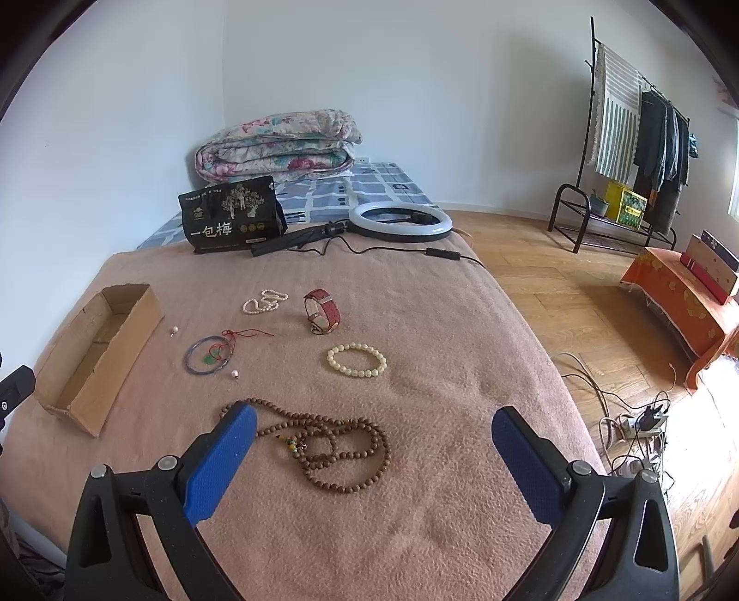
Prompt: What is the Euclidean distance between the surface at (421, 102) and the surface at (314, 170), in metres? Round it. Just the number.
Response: 0.83

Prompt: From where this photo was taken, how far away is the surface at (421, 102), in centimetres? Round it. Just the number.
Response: 128

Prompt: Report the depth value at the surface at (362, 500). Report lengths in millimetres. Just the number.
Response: 215

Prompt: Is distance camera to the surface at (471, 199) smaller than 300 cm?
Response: yep

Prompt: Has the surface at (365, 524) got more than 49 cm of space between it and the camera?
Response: nope

